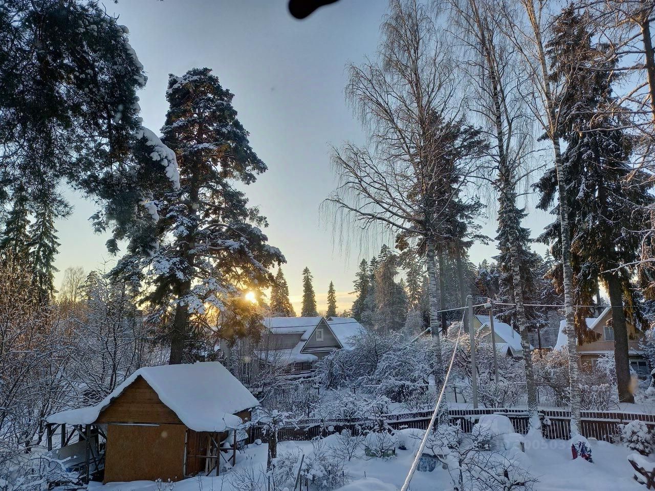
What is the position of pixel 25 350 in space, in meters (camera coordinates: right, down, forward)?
(-9.59, 3.33, 11.92)

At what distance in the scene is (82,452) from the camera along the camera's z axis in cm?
1272

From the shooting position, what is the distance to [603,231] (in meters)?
15.0

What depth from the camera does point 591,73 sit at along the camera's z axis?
29.4ft

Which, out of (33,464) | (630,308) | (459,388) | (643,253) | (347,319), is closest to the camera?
(643,253)

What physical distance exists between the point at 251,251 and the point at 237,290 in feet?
5.38

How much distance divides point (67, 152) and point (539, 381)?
71.2 ft

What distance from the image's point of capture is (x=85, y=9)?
567cm

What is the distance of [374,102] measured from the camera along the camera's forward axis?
13211 millimetres

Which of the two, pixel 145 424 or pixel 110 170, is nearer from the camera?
pixel 110 170

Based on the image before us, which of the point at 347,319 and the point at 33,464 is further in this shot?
the point at 347,319

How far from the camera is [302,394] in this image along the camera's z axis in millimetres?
20250

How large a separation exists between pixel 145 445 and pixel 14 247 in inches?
605

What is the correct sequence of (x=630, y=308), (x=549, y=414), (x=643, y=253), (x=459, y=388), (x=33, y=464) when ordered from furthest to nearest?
(x=459, y=388), (x=630, y=308), (x=549, y=414), (x=33, y=464), (x=643, y=253)

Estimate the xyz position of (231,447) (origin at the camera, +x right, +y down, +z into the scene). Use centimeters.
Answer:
(-352, 739, 1369)

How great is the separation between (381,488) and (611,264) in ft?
42.8

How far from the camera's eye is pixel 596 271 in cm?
1530

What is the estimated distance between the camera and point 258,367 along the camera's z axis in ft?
75.4

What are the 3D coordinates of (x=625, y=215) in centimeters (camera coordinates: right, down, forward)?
(1146, -117, 1445)

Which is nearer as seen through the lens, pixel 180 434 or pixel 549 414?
pixel 180 434

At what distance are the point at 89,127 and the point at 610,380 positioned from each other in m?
23.8

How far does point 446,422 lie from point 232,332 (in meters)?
7.85

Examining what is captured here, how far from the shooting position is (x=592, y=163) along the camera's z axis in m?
15.8
